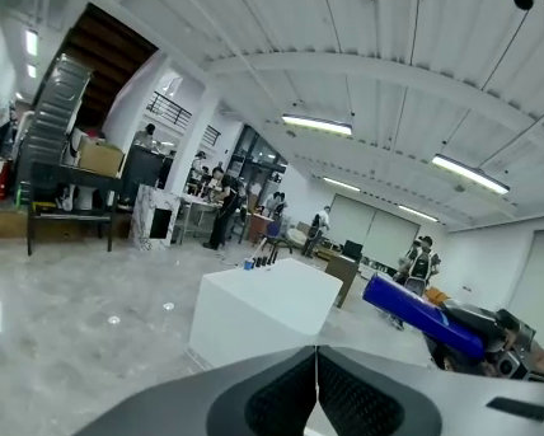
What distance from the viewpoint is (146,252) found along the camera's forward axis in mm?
2427

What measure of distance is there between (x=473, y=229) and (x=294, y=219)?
4.872 meters

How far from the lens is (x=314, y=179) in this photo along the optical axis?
5.116 meters

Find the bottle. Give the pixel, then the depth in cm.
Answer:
(425, 314), 15.3 cm

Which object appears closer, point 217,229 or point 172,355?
point 172,355

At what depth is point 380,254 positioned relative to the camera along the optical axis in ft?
14.094

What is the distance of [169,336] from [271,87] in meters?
3.400

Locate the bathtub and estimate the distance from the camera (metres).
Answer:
[262,305], 0.984 metres

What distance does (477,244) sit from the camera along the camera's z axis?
2928mm

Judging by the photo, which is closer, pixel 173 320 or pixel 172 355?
pixel 172 355

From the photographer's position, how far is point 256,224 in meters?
5.103

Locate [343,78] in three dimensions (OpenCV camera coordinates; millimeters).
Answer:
(778, -1742, 2041)

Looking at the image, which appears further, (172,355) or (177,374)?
(172,355)

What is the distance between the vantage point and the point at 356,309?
8.909 ft

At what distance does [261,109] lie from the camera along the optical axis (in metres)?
3.776

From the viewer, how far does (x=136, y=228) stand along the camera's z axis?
2498mm

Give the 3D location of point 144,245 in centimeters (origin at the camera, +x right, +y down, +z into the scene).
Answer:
(-172.7, 31.6, 243.7)

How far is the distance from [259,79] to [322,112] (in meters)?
1.104

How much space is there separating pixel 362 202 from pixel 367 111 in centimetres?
275.1
